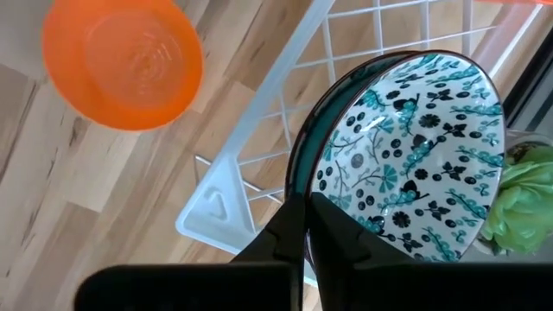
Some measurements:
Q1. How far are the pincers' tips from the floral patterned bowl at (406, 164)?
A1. 91 mm

